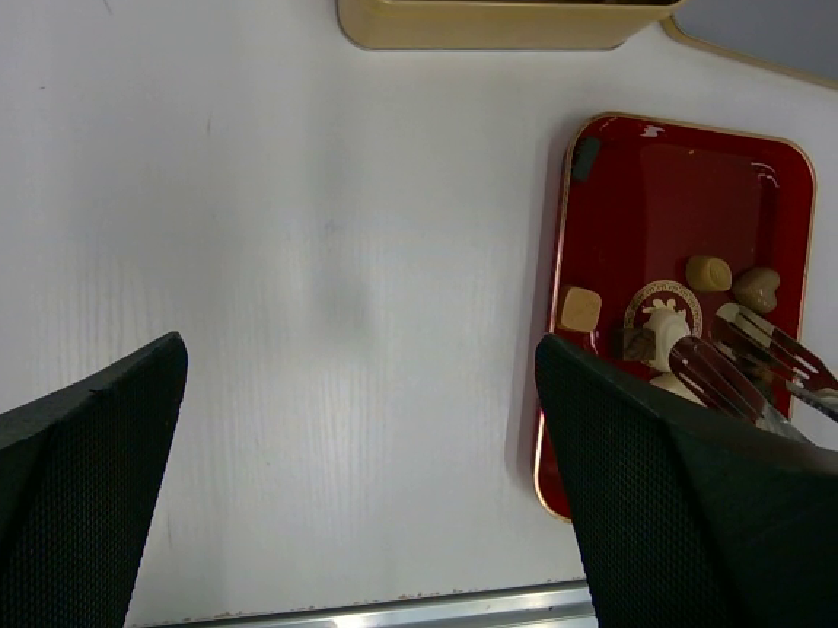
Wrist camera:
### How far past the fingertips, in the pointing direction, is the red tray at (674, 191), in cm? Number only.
18.5

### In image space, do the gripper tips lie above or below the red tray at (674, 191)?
below

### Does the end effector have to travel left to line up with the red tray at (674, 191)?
no

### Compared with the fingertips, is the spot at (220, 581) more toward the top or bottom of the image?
bottom

